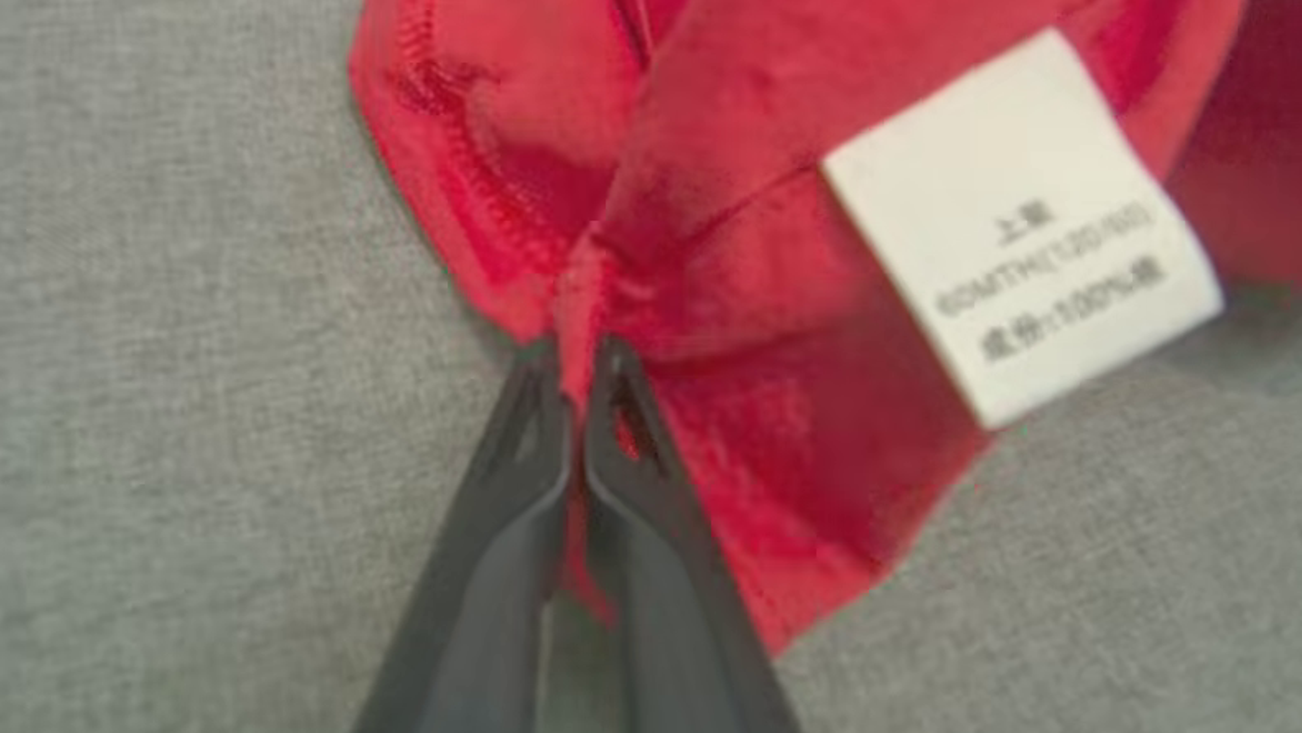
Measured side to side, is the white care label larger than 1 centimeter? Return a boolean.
True
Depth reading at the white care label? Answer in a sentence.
As far as I can tell, the white care label is 7.5 centimeters from the camera.
